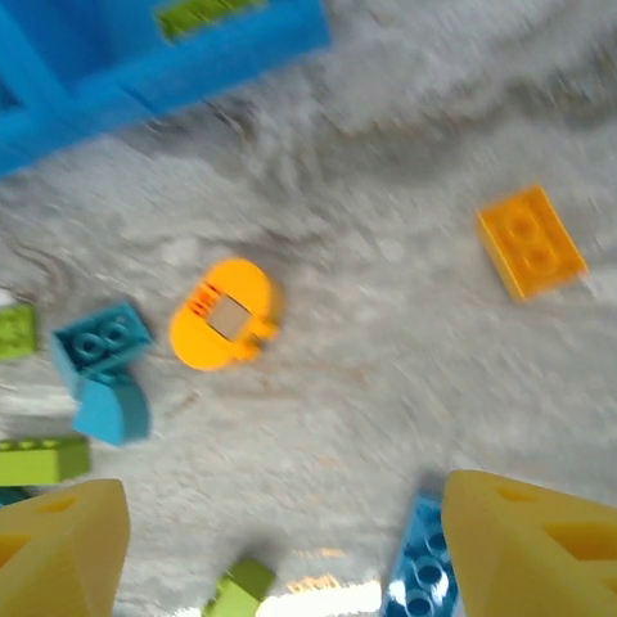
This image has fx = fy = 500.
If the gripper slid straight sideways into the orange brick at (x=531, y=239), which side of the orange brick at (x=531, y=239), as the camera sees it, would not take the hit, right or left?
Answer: right
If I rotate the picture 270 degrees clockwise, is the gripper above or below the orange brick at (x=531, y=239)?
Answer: below
